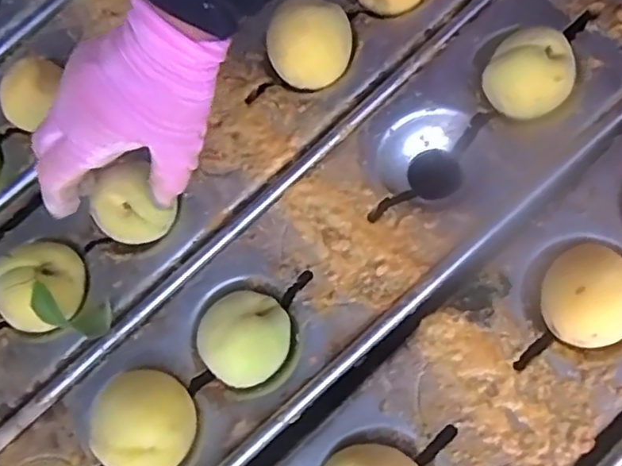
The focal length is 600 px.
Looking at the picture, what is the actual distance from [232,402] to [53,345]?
14.6 cm

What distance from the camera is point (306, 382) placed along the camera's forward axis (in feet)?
1.309

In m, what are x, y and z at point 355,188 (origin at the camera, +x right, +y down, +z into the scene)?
(0.033, -0.032, 0.436)

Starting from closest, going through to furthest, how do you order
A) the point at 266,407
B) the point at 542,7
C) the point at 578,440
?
the point at 578,440, the point at 266,407, the point at 542,7

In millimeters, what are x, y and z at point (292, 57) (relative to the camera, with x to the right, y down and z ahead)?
(-13, -131, 461)

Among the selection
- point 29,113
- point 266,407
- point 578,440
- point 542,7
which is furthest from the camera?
point 29,113

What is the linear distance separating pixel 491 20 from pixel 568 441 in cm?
31.0

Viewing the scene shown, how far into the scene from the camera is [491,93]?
428 millimetres

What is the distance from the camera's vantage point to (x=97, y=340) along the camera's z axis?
1.445ft

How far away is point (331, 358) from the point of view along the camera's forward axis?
1.318ft

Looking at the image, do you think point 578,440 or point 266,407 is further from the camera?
point 266,407

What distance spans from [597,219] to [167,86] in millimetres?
290

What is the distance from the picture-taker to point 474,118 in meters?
0.439

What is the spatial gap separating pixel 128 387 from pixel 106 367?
0.129 ft

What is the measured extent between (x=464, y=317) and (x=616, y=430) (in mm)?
115

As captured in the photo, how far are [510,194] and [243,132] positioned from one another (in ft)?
0.680

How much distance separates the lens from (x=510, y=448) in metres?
0.362

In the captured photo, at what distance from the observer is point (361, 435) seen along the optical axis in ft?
1.266

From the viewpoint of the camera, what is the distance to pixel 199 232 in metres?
0.456

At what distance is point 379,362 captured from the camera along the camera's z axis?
1.304 ft

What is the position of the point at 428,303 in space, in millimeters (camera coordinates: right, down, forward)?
(80, 48, 401)

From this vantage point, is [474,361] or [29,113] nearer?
[474,361]

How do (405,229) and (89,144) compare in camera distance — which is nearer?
(89,144)
